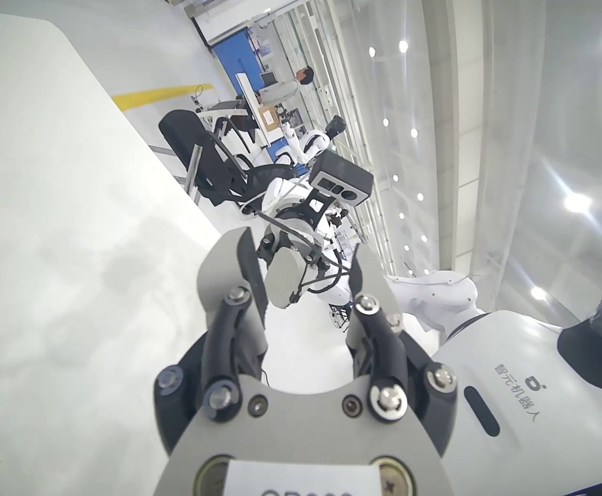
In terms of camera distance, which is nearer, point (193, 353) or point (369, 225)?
point (193, 353)

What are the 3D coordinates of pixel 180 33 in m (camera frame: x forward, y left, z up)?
(3.173, 1.929, 3.273)

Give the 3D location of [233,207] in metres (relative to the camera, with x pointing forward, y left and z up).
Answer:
(2.658, 0.859, 0.485)

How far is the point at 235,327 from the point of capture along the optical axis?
78 mm

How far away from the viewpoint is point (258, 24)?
13.473 feet

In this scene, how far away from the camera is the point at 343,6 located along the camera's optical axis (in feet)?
13.154

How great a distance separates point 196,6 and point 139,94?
365.0 centimetres

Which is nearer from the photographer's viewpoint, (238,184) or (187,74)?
(238,184)

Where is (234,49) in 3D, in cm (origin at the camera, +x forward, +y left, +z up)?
(422.5, 143.0, 391.5)

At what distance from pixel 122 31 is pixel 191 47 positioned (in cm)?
207.8

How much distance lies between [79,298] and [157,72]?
9.581 feet

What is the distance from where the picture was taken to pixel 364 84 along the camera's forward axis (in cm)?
487.5

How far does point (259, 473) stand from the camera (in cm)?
4.5

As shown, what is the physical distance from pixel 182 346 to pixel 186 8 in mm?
5832

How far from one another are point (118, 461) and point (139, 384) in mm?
78

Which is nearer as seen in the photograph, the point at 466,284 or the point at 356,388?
the point at 356,388

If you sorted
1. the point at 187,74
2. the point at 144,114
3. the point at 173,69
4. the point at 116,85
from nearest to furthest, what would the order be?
the point at 116,85 < the point at 144,114 < the point at 173,69 < the point at 187,74

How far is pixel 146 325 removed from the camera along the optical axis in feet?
1.026

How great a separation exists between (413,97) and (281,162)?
3.173 metres

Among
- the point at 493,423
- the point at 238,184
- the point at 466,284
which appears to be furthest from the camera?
the point at 238,184

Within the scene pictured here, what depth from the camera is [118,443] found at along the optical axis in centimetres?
21.6

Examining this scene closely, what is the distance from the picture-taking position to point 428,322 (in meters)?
0.534

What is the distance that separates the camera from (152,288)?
1.145 ft
